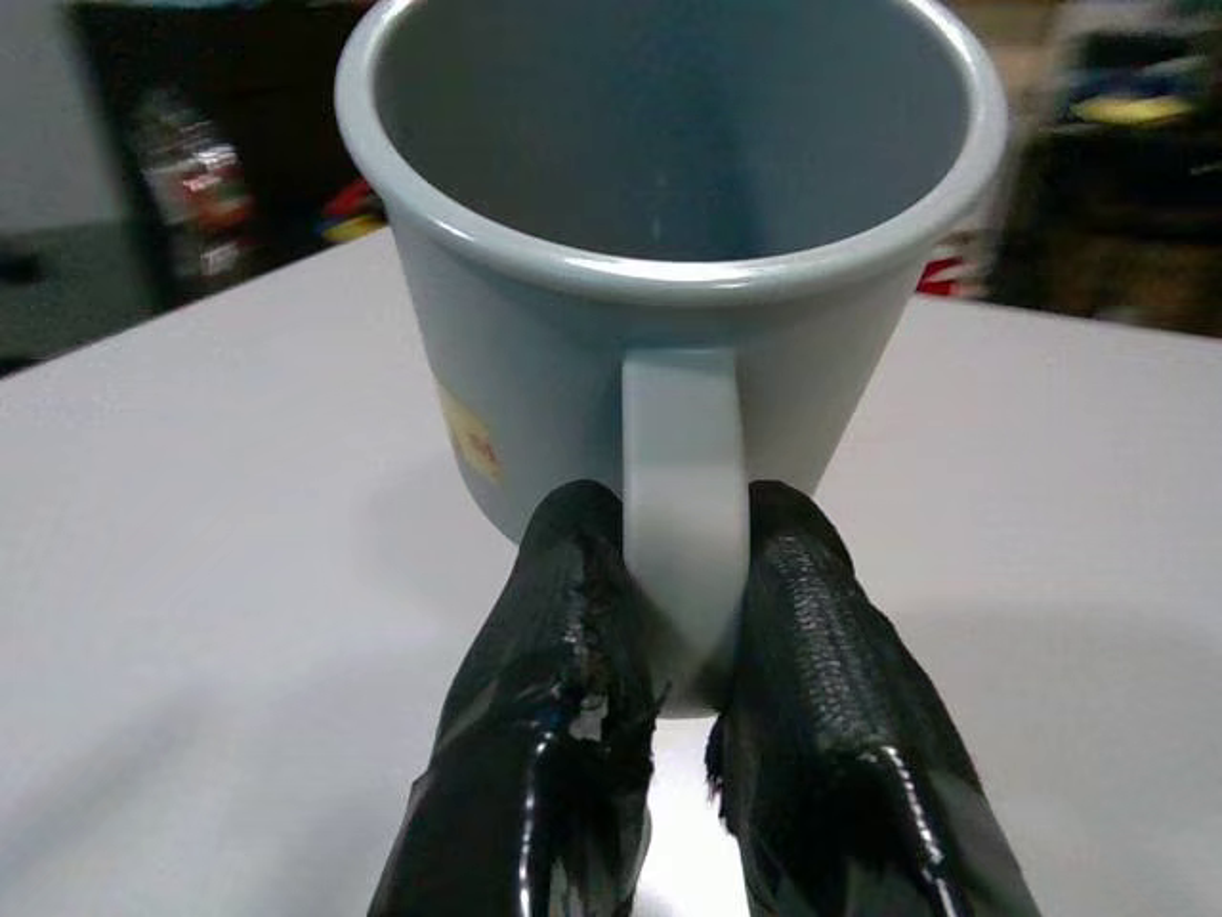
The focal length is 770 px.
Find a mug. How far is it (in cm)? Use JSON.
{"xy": [669, 211], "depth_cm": 16.2}
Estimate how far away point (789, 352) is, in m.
0.088
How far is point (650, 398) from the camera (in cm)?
8.1
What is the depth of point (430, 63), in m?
0.112
